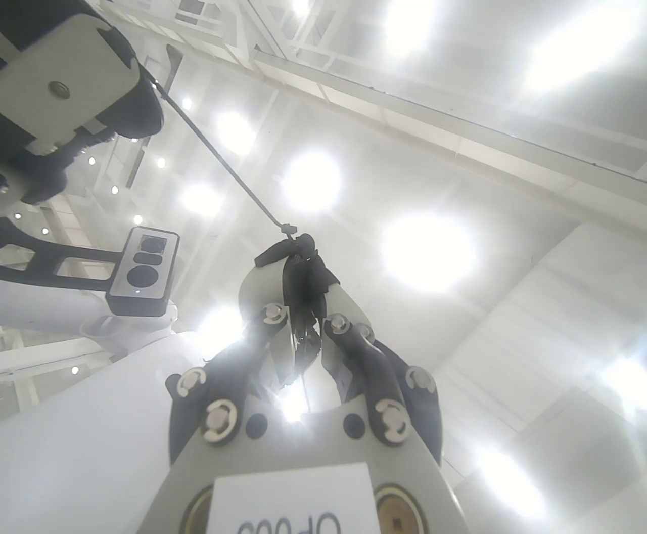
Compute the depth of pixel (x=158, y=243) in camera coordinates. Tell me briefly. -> Approximately 0.18 m.
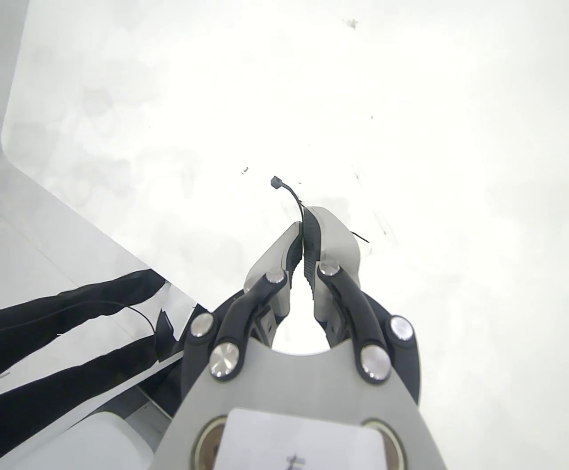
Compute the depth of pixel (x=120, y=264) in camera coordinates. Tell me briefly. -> Approximately 1.26 m.
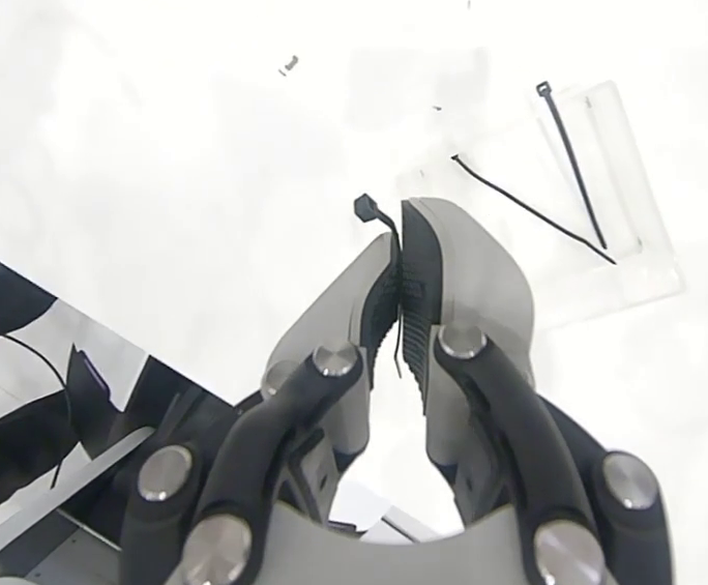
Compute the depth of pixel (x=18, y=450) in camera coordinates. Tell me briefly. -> Approximately 0.95 m.
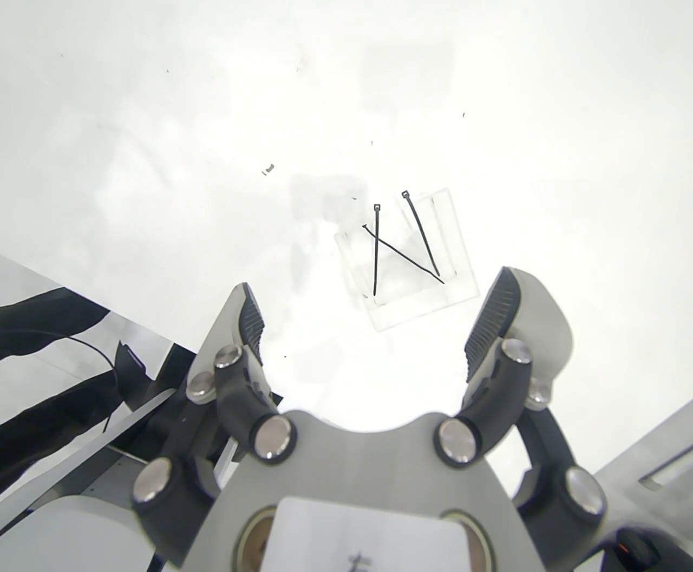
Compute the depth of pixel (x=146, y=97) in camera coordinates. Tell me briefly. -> Approximately 0.19 m.
